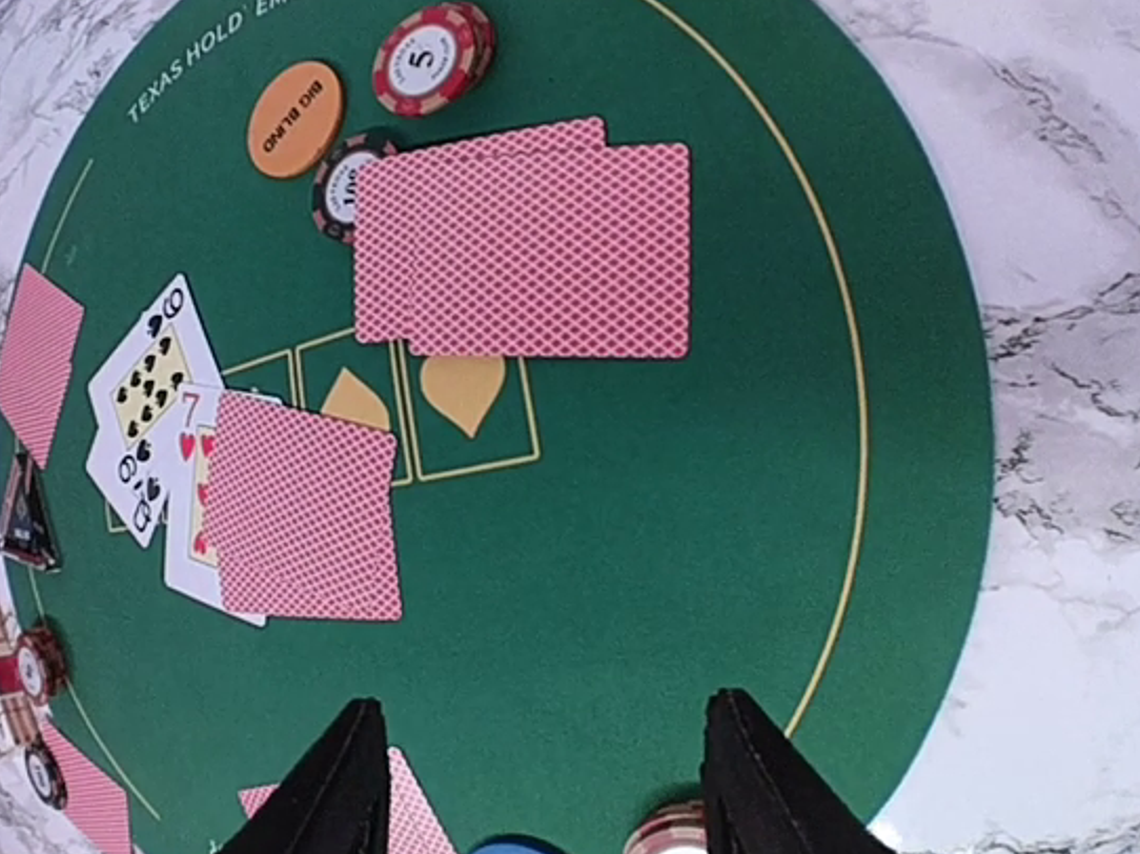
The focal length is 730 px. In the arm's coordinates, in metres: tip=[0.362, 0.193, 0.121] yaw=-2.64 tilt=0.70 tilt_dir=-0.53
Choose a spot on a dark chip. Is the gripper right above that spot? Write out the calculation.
Dark chip: at (343, 184)
Spot straight below the gripper: (698, 599)
Gap right in the picture: about -0.118 m
Gap up in the picture: about 0.136 m
Picture right, in the arm's axes = (cos(yaw), sin(yaw)) = (cos(-2.64), sin(-2.64)) = (-0.877, -0.481)
Picture up, in the arm's axes = (-sin(yaw), cos(yaw)) = (0.481, -0.877)
Move = gap right * picture right + gap up * picture up = -0.118 * (-0.877, -0.481) + 0.136 * (0.481, -0.877) = (0.169, -0.063) m
New position = tip + move = (0.362, 0.193) + (0.169, -0.063) = (0.531, 0.130) m
Distance to move = sqrt(0.169^2 + (-0.063)^2) = 0.180 m
Lined up (within 0.02 m)? 0.180 >= 0.02, so no
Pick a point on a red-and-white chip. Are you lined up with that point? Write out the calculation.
Red-and-white chip: at (432, 57)
Spot straight below the gripper: (698, 599)
Gap right in the picture: about -0.076 m
Gap up in the picture: about 0.171 m
Picture right, in the arm's axes = (cos(yaw), sin(yaw)) = (cos(-2.64), sin(-2.64)) = (-0.877, -0.481)
Picture up, in the arm's axes = (-sin(yaw), cos(yaw)) = (0.481, -0.877)
Move = gap right * picture right + gap up * picture up = -0.076 * (-0.877, -0.481) + 0.171 * (0.481, -0.877) = (0.149, -0.113) m
New position = tip + move = (0.362, 0.193) + (0.149, -0.113) = (0.511, 0.080) m
Distance to move = sqrt(0.149^2 + (-0.113)^2) = 0.187 m
Lined up (within 0.02 m)? 0.187 >= 0.02, so no
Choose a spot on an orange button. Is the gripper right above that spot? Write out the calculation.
Orange button: at (295, 116)
Spot straight below the gripper: (698, 599)
Gap right in the picture: about -0.147 m
Gap up in the picture: about 0.172 m
Picture right, in the arm's axes = (cos(yaw), sin(yaw)) = (cos(-2.64), sin(-2.64)) = (-0.877, -0.481)
Picture up, in the arm's axes = (-sin(yaw), cos(yaw)) = (0.481, -0.877)
Move = gap right * picture right + gap up * picture up = -0.147 * (-0.877, -0.481) + 0.172 * (0.481, -0.877) = (0.212, -0.080) m
New position = tip + move = (0.362, 0.193) + (0.212, -0.080) = (0.574, 0.113) m
Distance to move = sqrt(0.212^2 + (-0.080)^2) = 0.227 m
Lined up (within 0.02 m)? 0.227 >= 0.02, so no
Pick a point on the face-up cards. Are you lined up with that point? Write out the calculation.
Face-up cards: at (148, 383)
Spot straight below the gripper: (698, 599)
Gap right in the picture: about -0.234 m
Gap up in the picture: about 0.072 m
Picture right, in the arm's axes = (cos(yaw), sin(yaw)) = (cos(-2.64), sin(-2.64)) = (-0.877, -0.481)
Picture up, in the arm's axes = (-sin(yaw), cos(yaw)) = (0.481, -0.877)
Move = gap right * picture right + gap up * picture up = -0.234 * (-0.877, -0.481) + 0.072 * (0.481, -0.877) = (0.240, 0.049) m
New position = tip + move = (0.362, 0.193) + (0.240, 0.049) = (0.602, 0.242) m
Distance to move = sqrt(0.240^2 + 0.049^2) = 0.245 m
Lined up (within 0.02 m)? 0.245 >= 0.02, so no
